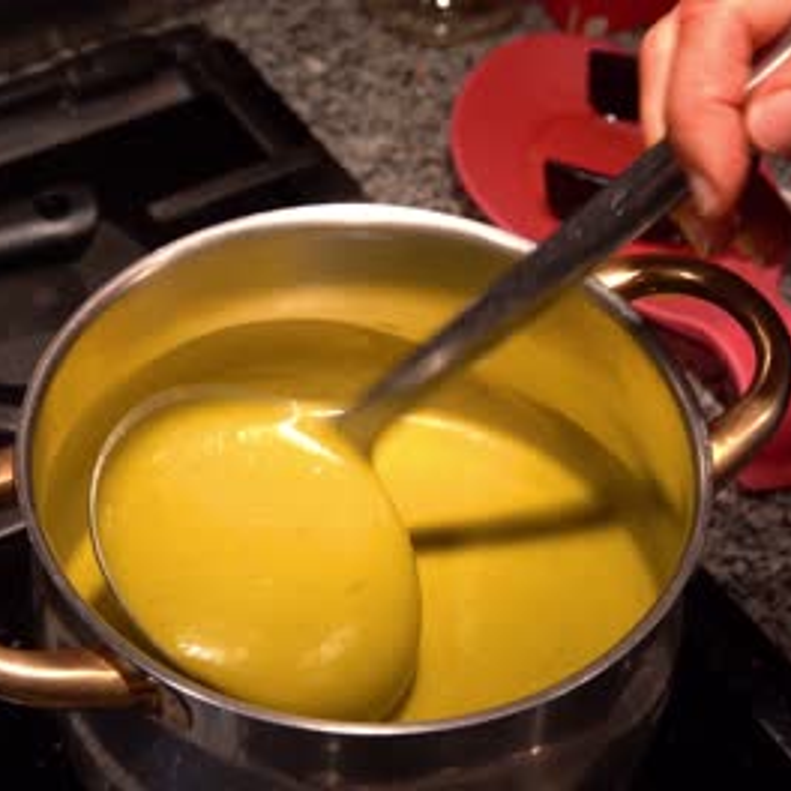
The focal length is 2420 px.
The physical width of the pot rim @ (x=355, y=223) comes out to 214 mm.
The scene depth at the pot rim @ (x=355, y=223) is 747 mm.
